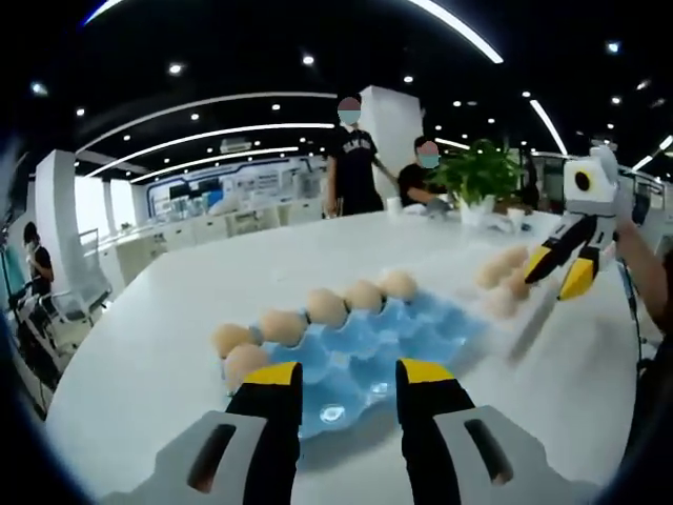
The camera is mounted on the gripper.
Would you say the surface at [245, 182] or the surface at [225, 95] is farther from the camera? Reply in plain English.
The surface at [245, 182] is farther.
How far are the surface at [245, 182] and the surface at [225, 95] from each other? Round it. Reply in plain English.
Straight line: 2.52 m.
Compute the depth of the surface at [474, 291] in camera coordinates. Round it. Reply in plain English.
0.25 m from the camera.
